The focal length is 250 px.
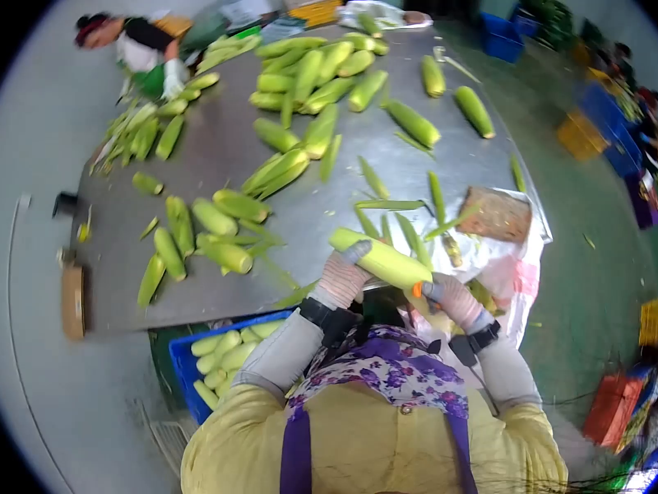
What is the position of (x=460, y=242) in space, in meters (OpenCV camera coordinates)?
(0.336, -0.013, 0.581)

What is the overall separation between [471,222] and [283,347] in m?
0.512

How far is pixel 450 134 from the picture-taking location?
0.661 m

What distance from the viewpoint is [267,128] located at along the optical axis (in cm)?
74.7

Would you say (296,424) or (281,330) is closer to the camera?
(296,424)

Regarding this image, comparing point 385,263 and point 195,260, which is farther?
point 195,260

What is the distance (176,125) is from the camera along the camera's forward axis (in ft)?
2.736

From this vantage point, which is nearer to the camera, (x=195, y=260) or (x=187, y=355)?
(x=195, y=260)

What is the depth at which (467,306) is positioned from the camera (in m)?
0.377

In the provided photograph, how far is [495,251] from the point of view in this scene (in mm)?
563

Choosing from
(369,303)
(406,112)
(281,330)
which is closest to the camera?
(281,330)

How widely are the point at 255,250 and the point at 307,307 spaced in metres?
0.339

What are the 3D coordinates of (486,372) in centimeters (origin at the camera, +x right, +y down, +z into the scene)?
(28.8, 23.3, 35.7)

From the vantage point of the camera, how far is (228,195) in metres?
0.699

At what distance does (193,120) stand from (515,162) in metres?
1.346

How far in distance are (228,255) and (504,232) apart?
0.728 metres

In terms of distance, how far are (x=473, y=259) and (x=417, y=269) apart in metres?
0.258

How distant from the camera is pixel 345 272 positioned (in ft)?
1.358

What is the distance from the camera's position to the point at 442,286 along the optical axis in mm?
403

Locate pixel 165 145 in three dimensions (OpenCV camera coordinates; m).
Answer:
(-0.673, -0.412, 0.810)

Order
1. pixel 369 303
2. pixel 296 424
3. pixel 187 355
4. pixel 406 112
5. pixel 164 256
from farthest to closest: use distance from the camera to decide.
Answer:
pixel 369 303, pixel 187 355, pixel 164 256, pixel 406 112, pixel 296 424

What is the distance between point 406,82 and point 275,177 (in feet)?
1.918

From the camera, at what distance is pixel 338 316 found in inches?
15.63
